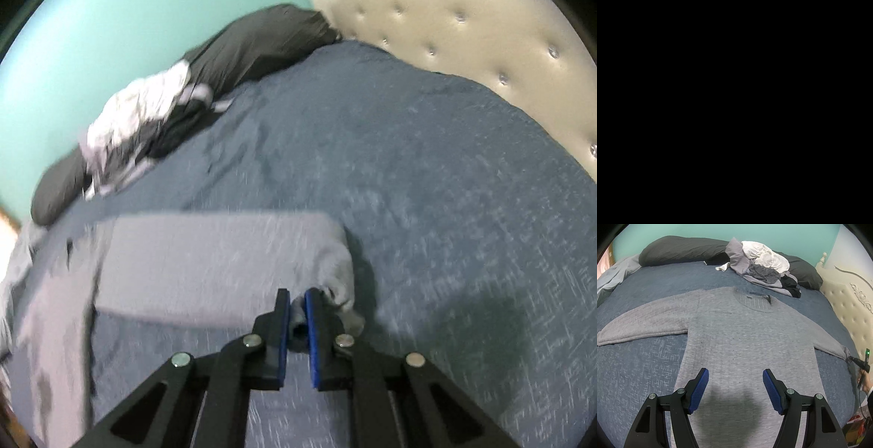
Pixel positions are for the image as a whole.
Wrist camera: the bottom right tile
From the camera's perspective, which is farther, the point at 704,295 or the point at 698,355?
the point at 704,295

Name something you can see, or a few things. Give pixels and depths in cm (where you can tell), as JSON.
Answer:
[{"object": "grey sweatshirt", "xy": [749, 334], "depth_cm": 29.5}, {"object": "blue bedspread", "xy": [642, 361]}, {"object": "dark pillows", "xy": [679, 249]}]

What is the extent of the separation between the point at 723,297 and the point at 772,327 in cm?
19.6

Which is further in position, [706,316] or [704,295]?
[704,295]

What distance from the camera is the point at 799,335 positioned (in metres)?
0.336

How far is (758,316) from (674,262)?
0.735 metres

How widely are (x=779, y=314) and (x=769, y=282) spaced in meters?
0.270

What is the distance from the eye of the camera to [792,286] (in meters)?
0.588

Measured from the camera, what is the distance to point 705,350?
0.743ft

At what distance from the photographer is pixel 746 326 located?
0.308 metres

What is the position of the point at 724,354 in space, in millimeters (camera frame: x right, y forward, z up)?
(-26, 246, -31)

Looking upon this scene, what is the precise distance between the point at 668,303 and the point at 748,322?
26.8 cm

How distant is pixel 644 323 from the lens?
22.9 centimetres

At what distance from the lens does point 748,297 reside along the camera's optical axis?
417 mm

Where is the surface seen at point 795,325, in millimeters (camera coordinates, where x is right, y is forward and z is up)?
(237, 367, 65)

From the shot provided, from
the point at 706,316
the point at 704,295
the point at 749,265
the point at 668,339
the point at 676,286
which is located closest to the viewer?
the point at 668,339

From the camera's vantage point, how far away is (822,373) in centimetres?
30.1

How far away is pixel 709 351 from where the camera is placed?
234 mm
